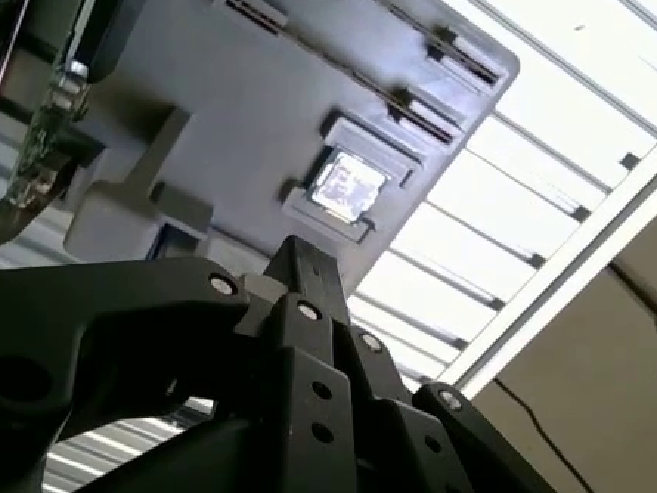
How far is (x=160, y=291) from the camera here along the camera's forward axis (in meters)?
0.099

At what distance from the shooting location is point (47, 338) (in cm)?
7.3

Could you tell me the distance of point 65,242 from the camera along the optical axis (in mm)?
209

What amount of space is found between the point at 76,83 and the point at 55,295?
20.4 centimetres

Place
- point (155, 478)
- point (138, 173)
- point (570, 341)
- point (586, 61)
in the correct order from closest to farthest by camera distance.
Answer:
point (155, 478)
point (138, 173)
point (586, 61)
point (570, 341)

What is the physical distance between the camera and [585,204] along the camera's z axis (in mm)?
378

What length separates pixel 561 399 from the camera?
5.127ft

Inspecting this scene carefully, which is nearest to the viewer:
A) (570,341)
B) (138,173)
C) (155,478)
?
(155,478)

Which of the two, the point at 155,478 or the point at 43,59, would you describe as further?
the point at 43,59

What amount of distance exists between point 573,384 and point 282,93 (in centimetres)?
145.2

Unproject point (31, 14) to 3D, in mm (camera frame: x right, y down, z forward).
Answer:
(-157, -123, 304)

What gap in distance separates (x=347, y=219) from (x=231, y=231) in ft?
0.238

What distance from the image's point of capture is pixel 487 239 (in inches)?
15.15

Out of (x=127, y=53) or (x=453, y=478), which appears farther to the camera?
(x=127, y=53)

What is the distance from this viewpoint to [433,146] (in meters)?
0.343

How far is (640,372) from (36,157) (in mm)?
1616

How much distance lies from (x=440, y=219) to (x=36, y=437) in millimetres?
330

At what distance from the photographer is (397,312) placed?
1.330 feet

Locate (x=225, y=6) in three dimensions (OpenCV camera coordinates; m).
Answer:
(-0.050, -0.115, 0.283)

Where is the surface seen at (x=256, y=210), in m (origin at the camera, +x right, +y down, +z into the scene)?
(-0.044, -0.022, 0.356)

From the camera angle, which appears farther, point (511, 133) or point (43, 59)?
point (511, 133)

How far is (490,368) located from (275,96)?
0.824ft

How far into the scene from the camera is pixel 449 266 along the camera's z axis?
392 millimetres
